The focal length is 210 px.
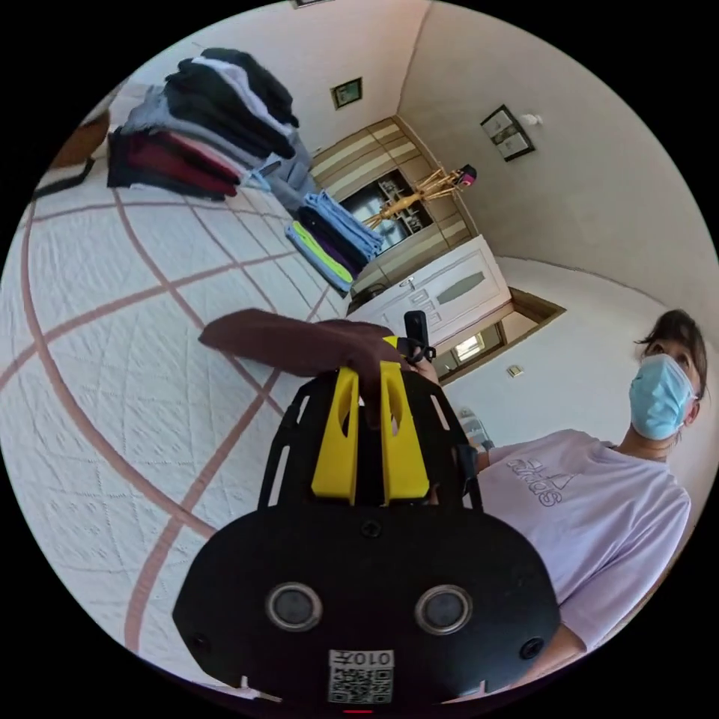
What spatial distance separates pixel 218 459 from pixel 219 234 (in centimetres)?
48.5

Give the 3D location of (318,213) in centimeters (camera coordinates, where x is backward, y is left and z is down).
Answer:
(-74.2, 17.9, -65.3)

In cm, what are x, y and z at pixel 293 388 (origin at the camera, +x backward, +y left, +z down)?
(-36.4, 12.1, 3.7)

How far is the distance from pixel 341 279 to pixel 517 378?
1.603 m

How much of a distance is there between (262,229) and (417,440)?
816 mm

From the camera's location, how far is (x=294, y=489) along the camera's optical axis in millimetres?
61

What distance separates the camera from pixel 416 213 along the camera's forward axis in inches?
138.00

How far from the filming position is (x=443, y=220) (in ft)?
11.461

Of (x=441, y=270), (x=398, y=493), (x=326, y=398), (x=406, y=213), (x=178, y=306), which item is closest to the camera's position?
(x=398, y=493)

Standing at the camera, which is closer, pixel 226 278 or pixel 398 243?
pixel 226 278

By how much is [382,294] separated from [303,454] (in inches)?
107.97

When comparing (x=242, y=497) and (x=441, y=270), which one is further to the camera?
(x=441, y=270)

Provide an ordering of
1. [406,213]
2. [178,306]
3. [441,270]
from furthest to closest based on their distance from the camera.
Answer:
[406,213] → [441,270] → [178,306]

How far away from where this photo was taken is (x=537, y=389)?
1302 mm

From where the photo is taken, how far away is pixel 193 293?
0.250m

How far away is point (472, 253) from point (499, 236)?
5.460 ft

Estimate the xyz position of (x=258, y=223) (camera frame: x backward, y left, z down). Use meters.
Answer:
(-0.588, 0.365, -0.511)

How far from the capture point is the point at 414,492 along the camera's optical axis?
60mm

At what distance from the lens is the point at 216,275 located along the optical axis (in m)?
0.311

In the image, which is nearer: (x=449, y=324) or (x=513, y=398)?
(x=513, y=398)

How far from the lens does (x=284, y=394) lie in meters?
0.342

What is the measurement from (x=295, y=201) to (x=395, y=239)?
7.361 feet

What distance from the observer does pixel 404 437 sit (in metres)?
0.078
